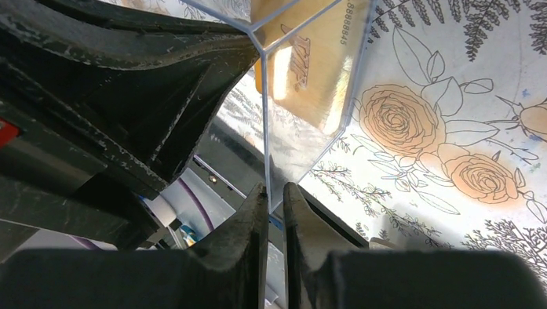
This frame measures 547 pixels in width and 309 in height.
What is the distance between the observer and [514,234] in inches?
5.76

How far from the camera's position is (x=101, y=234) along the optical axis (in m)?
0.110

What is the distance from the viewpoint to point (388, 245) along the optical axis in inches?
8.37

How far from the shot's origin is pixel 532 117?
0.110 m

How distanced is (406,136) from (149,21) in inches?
4.59

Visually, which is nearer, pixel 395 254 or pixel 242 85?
pixel 395 254

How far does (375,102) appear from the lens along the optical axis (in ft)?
0.501

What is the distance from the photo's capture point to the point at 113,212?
110 millimetres

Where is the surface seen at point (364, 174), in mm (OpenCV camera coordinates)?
(52, 11, 193)

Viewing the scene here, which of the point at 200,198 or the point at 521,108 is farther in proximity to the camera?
the point at 200,198

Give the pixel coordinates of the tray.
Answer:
(295, 126)

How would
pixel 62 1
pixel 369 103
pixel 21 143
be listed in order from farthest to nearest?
pixel 369 103
pixel 62 1
pixel 21 143

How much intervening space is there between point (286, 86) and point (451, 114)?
79 millimetres

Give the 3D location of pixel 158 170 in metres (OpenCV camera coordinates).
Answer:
(-0.045, 0.006, 0.133)

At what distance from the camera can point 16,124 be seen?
6.5 centimetres

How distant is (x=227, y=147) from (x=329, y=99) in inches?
6.36

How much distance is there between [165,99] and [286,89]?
0.069m

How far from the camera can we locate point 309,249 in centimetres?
7.5
